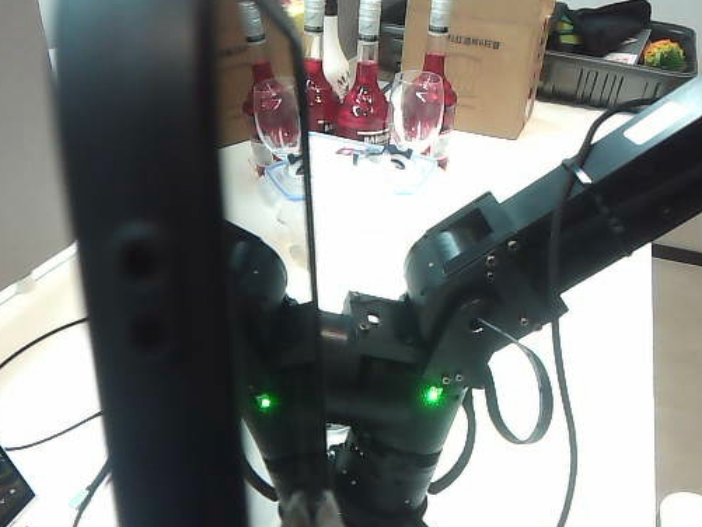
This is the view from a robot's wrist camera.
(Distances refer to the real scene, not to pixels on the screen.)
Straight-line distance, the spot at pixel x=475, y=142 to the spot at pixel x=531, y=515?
The direct distance between the spot at pixel x=475, y=142 and the spot at pixel x=531, y=515 works out to 859 millimeters.
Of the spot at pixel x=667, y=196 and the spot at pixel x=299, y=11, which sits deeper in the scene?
Of the spot at pixel x=667, y=196 and the spot at pixel x=299, y=11, the more remote from the camera is the spot at pixel x=299, y=11.
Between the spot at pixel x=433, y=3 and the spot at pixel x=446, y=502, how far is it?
The real-world distance between the spot at pixel x=446, y=502 and the spot at pixel x=433, y=3 is approximately 761 millimeters.
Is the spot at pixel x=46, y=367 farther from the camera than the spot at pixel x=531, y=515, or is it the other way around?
In this photo, of the spot at pixel x=46, y=367 and the spot at pixel x=531, y=515, the more distant one is the spot at pixel x=46, y=367.
